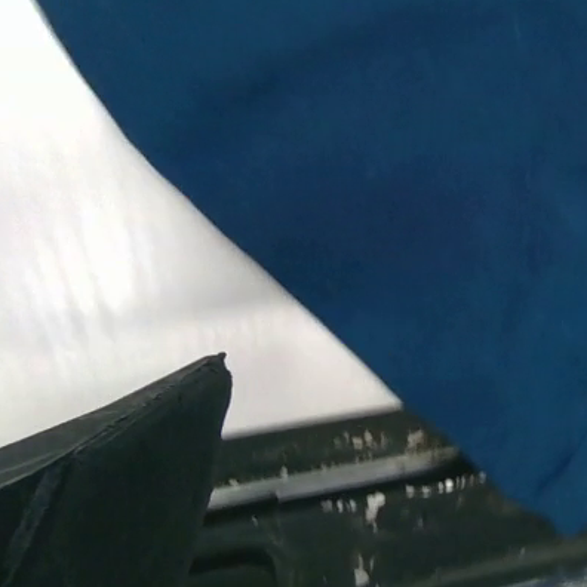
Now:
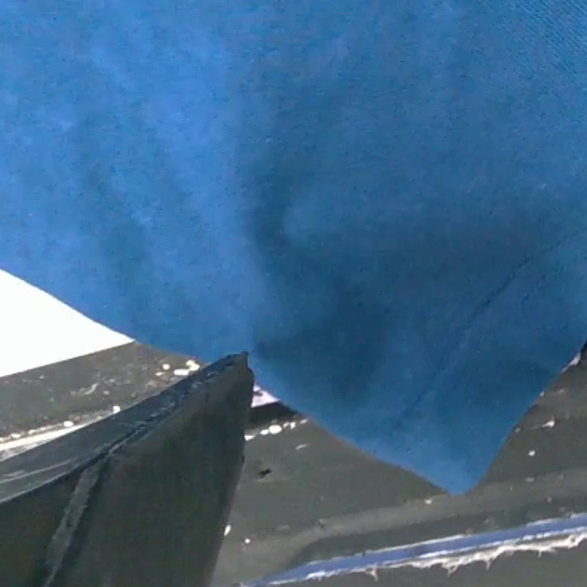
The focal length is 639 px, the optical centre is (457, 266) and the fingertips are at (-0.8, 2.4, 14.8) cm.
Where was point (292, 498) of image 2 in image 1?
[427, 550]
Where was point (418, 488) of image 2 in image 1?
[529, 537]
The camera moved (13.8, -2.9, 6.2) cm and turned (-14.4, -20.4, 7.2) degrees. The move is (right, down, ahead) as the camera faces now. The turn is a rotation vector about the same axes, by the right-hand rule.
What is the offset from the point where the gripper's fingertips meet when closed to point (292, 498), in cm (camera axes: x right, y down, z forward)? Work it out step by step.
Same point in image 1: (427, 550)
Lens distortion: small
Corrected for the turn = (427, 550) rotated by (14.4, 20.4, -7.2) degrees = (681, 370)
Disparity in x = 681 - 292 = 389 px
Pixels from centre = 681 - 457 = 224 px
Depth = (focal length * move right - pixels from centre * move ahead) / disparity = (639 * 13.8 - 224 * 6.2) / 389 = (8818.2 - 1388.8) / 389 = 7429.4 / 389 = 19.1 cm
Right of the camera = (x - centre x) * depth / focal length = (292 - 457) * 19.1 / 639 = -4.9 cm
Down from the camera = (y - centre y) * depth / focal length = (498 - 266) * 19.1 / 639 = 6.9 cm
From the fingertips = (right, down, depth) - fingertips = (-4.9, 6.9, 19.1) - (-0.8, 2.4, 14.8) = (-4.1, 4.5, 4.3) cm
Is that point where the fingertips would close? no
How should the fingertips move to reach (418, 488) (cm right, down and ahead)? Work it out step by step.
Same point in image 1: (529, 537)
Lens distortion: small
Corrected for the turn = (529, 537) rotated by (14.4, 20.4, -7.2) degrees = (792, 355)
Disparity in x = 792 - 418 = 374 px
Pixels from centre = 792 - 457 = 335 px
Depth = (focal length * move right - pixels from centre * move ahead) / disparity = (639 * 13.8 - 335 * 6.2) / 374 = (8818.2 - 2077) / 374 = 6741.2 / 374 = 18.0 cm
Right of the camera = (x - centre x) * depth / focal length = (418 - 457) * 18.0 / 639 = -1.1 cm
Down from the camera = (y - centre y) * depth / focal length = (488 - 266) * 18.0 / 639 = 6.3 cm
From the fingertips = (right, down, depth) - fingertips = (-1.1, 6.3, 18.0) - (-0.8, 2.4, 14.8) = (-0.3, 3.9, 3.2) cm
Is that point where the fingertips would close? no
